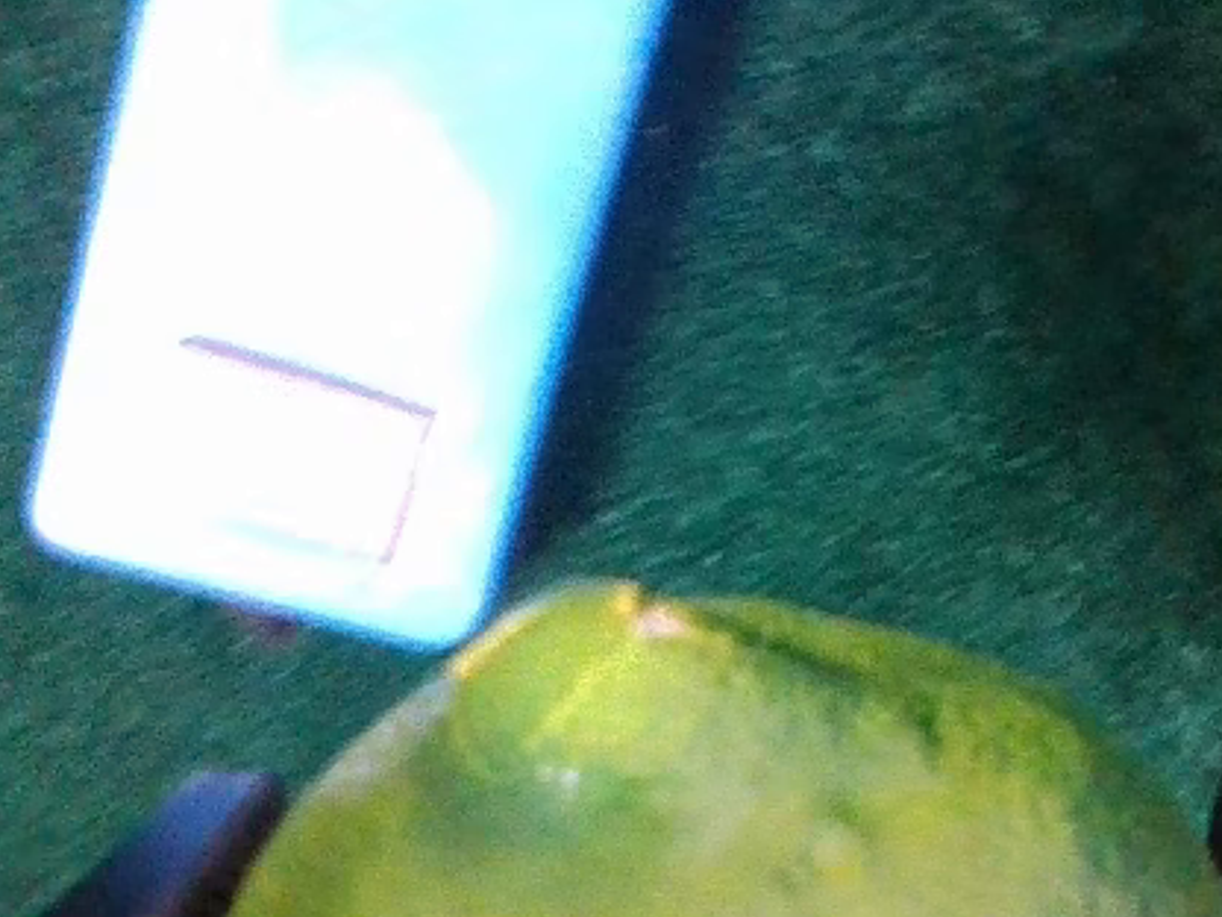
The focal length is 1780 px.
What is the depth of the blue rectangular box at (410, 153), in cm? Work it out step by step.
True span: about 5.5 cm
Endpoints: (117, 83), (608, 201)
Span in the image = sqrt((608 - 117)^2 + (201 - 83)^2) = 505 px
Distance from the camera = focal length * true span / span in the image = 1780 * 5.5 / 505 = 19.4 cm
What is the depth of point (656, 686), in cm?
9.0
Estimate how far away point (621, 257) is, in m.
0.226
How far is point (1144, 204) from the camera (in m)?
0.220
